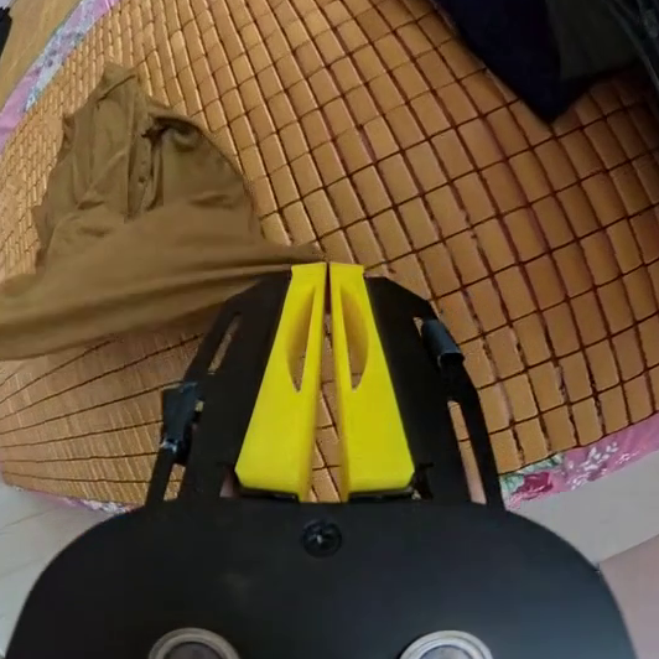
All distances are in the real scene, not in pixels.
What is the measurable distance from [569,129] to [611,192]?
0.060 meters

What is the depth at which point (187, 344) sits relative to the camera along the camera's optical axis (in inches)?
14.32

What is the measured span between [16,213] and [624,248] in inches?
37.38

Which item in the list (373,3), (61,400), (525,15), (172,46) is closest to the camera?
(525,15)

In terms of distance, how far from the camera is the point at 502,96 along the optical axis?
0.217 metres

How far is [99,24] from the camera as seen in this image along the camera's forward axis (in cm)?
38.4

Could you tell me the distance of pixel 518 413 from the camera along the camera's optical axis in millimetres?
256

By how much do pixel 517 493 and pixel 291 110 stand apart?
1.348ft

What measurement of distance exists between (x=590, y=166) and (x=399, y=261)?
17.4 centimetres

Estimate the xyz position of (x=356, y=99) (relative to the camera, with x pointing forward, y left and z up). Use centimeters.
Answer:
(26.2, -2.5, 20.0)

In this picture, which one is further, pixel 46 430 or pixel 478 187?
pixel 46 430

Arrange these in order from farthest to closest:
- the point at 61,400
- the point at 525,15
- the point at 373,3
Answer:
the point at 61,400 > the point at 373,3 > the point at 525,15

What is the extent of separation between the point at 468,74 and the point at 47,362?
28.81 inches

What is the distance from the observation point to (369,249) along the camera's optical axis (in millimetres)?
277

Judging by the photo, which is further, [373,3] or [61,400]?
[61,400]

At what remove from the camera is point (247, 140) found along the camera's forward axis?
0.998 feet

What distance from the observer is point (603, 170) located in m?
0.202

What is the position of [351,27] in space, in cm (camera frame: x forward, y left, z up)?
(25.1, -2.4, 28.5)

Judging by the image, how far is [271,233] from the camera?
30.3cm

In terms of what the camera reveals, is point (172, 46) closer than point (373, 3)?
No

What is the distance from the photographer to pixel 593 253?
0.709 feet

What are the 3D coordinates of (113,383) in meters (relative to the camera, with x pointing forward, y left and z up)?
(0.426, 0.294, -0.084)

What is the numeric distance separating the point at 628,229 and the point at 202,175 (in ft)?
1.308
